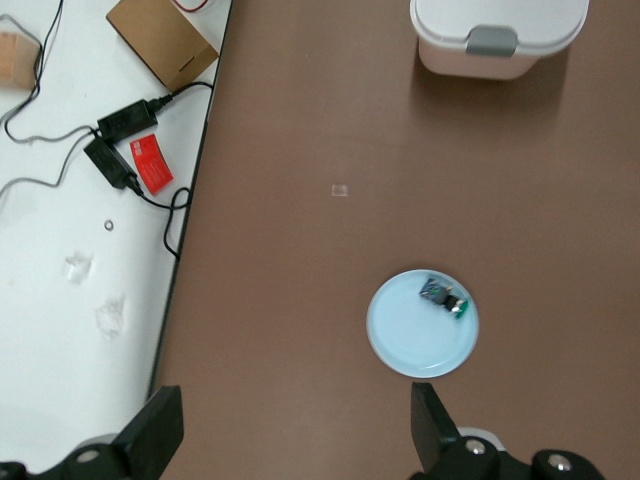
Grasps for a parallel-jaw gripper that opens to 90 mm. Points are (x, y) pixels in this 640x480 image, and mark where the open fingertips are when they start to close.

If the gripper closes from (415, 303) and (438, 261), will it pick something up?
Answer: Yes

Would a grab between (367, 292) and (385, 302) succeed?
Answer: Yes

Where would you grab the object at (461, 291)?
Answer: [[438, 308], [457, 277]]

